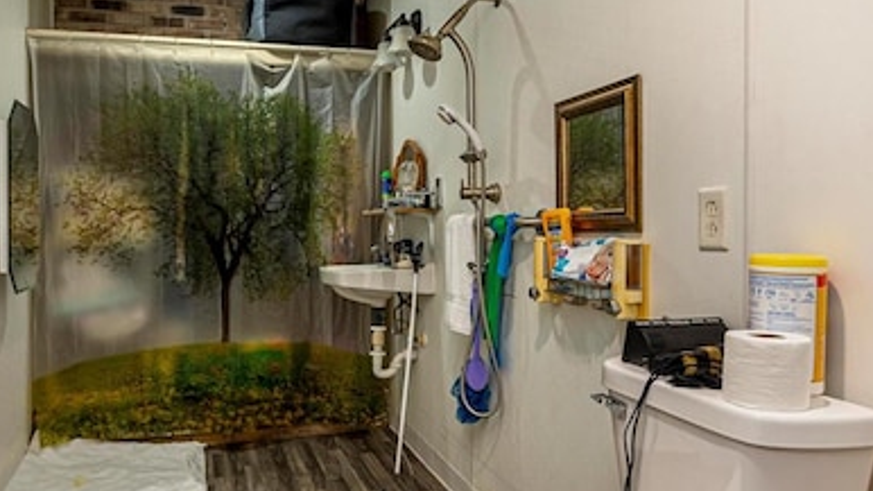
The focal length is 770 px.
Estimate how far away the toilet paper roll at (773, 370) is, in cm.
113.8
